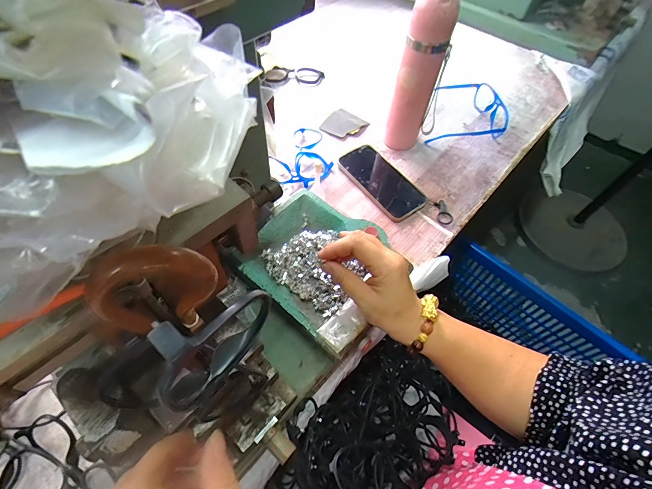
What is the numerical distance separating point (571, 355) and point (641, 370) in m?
0.71

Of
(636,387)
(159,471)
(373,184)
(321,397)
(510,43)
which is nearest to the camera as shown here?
(159,471)

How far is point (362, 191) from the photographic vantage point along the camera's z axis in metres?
0.56

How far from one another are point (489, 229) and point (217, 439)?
1.54 metres

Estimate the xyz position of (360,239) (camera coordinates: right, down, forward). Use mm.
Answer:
(34, -5, 328)

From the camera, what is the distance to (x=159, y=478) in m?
0.18

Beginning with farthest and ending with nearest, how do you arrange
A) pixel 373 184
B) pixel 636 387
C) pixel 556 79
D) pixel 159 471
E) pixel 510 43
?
pixel 510 43 > pixel 556 79 > pixel 373 184 > pixel 636 387 > pixel 159 471

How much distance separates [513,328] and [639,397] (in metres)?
0.80

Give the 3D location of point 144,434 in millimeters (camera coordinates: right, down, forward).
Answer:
(-111, 116, 204)

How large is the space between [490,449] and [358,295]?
217 millimetres

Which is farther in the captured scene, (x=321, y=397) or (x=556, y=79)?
(x=556, y=79)

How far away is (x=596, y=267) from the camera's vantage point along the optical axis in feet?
4.61

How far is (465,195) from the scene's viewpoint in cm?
57.3

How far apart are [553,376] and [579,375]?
2.2cm

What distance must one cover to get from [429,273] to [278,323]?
0.761ft

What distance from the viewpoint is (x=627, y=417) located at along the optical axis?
0.27 m

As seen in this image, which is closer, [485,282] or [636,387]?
[636,387]

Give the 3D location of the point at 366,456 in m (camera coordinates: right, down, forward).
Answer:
(0.044, 0.228, 0.358)

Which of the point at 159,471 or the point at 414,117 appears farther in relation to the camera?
the point at 414,117

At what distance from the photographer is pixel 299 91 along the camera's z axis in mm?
733

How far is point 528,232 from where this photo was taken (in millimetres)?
1445

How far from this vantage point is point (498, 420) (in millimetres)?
345

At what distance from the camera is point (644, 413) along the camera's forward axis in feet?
0.85
